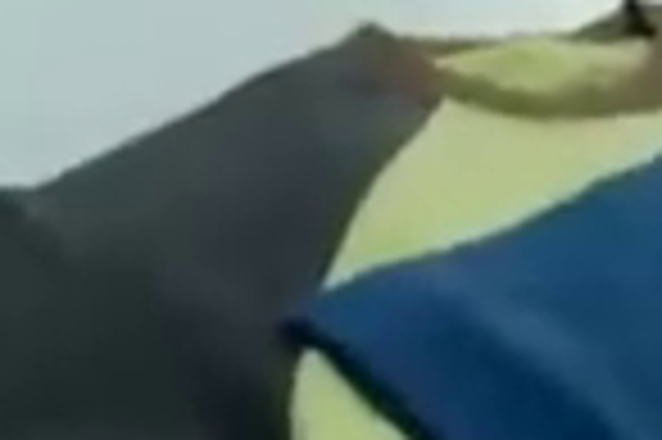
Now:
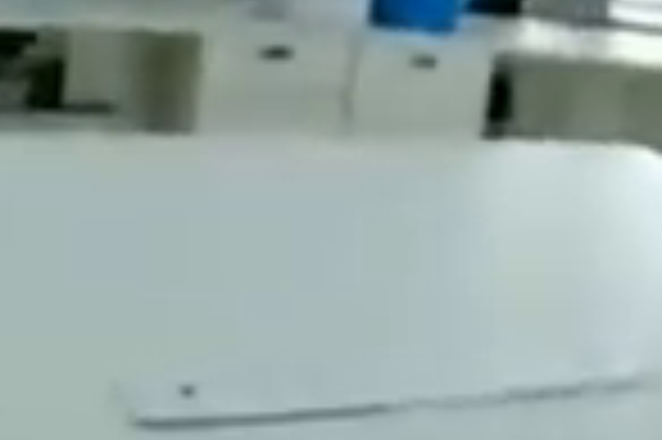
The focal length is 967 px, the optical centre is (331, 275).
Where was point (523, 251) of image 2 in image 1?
out of view
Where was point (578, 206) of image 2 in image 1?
out of view
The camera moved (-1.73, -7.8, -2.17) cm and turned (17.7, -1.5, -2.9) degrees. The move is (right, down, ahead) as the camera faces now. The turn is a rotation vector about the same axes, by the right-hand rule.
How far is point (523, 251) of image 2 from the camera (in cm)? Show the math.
Match in image 1: out of view, so can't triangulate
Depth by eye ~ 72.5 cm
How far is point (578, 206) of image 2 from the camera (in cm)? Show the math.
Match in image 1: out of view, so can't triangulate
Depth by eye ~ 88.3 cm
